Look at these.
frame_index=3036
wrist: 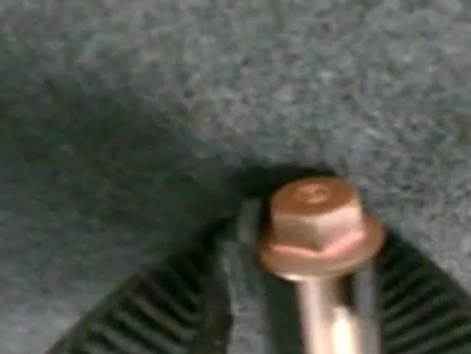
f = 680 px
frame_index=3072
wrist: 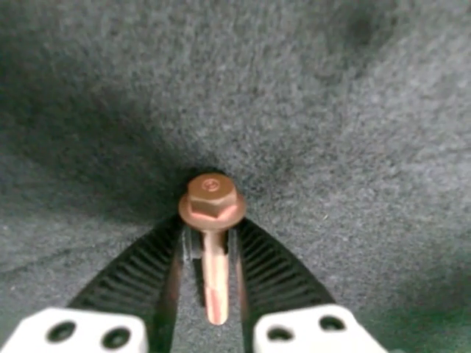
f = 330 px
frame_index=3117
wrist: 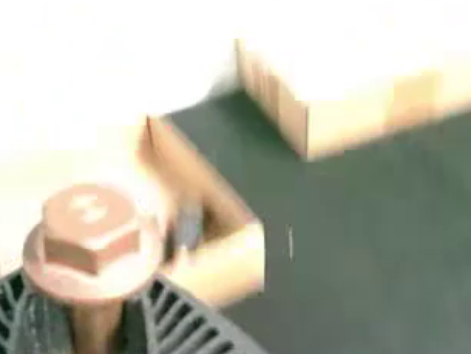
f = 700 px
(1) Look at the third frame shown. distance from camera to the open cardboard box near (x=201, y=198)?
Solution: 41.7 cm
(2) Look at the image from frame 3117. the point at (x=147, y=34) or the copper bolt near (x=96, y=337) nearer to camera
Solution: the copper bolt near (x=96, y=337)
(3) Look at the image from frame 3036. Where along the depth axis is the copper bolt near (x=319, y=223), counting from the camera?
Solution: 11.0 cm
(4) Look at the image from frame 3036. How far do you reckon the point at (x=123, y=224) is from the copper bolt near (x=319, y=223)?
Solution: 4.9 cm
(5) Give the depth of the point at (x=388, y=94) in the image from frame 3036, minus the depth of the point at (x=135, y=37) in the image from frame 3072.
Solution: 2.5 cm
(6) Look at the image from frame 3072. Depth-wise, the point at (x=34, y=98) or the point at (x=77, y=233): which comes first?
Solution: the point at (x=34, y=98)
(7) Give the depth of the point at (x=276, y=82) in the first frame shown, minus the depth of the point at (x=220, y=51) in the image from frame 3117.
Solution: -39.3 cm
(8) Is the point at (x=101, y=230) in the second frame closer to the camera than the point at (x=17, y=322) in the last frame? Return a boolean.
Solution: false
